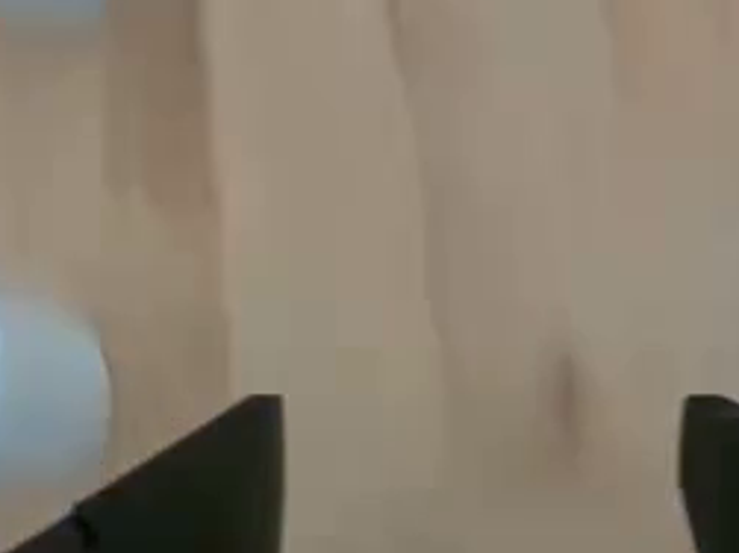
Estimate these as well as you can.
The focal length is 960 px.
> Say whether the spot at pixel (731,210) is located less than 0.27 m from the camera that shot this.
Yes.
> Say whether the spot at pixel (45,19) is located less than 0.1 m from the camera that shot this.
No.
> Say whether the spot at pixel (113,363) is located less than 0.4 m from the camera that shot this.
Yes.
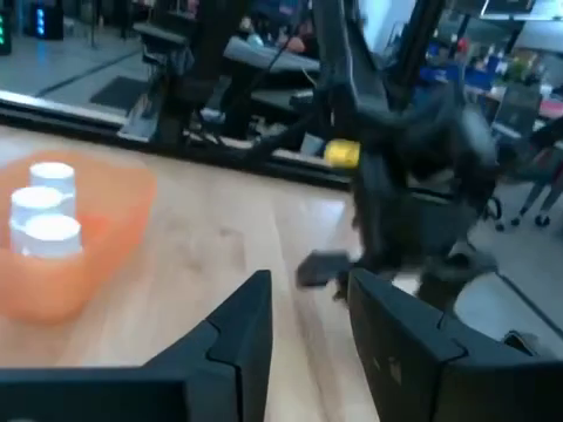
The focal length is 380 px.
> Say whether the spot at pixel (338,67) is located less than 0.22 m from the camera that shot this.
No.
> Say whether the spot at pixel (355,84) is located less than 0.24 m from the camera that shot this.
No.
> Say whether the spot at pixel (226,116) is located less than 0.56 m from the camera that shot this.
No.
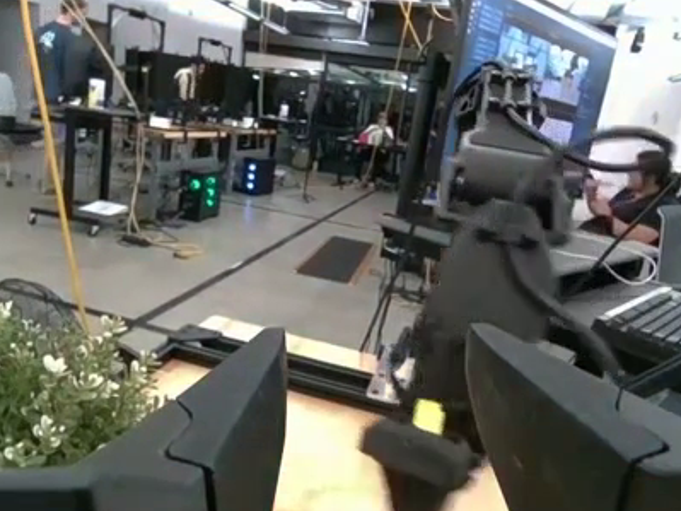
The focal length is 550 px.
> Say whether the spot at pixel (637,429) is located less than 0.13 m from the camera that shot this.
Yes.
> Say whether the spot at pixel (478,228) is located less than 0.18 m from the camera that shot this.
No.
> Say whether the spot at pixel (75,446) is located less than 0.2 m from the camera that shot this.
No.
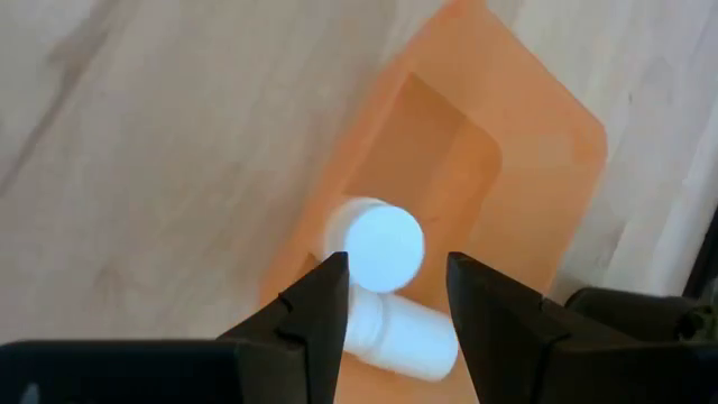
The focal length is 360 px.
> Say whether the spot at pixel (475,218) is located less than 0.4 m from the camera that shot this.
Yes.
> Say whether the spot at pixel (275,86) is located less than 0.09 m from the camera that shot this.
No.
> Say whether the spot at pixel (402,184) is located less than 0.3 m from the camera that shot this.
Yes.
